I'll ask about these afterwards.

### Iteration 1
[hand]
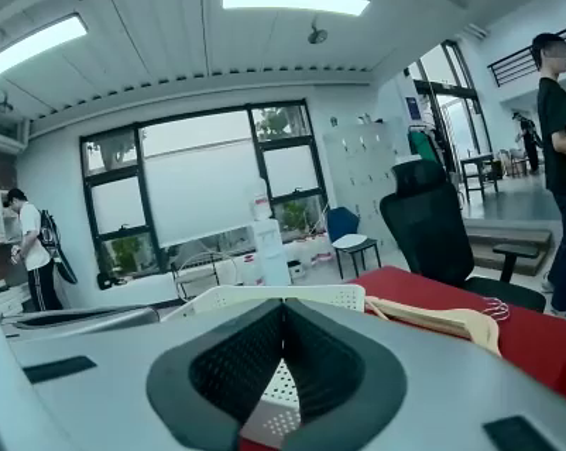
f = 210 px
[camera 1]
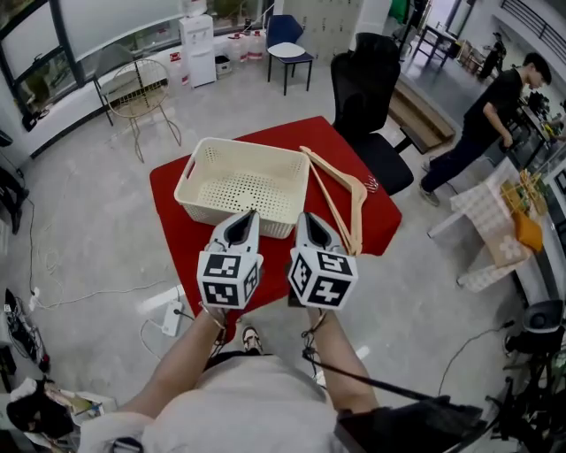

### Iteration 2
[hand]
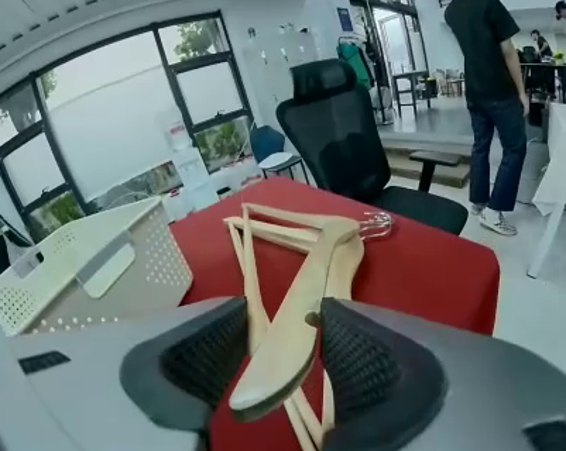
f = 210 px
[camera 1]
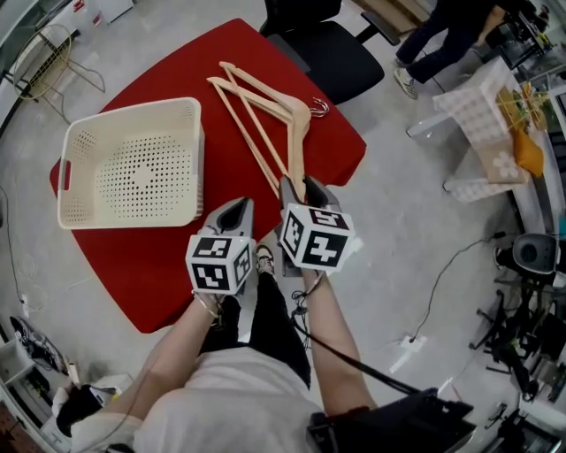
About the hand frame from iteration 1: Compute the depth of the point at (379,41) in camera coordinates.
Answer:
2.09 m
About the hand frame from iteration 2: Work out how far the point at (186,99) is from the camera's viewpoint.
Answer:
2.39 m
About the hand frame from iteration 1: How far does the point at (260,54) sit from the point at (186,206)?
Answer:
2.27 m
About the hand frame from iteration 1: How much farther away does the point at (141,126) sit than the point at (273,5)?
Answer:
1.48 m
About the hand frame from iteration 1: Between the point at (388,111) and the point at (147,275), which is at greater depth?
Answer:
the point at (388,111)
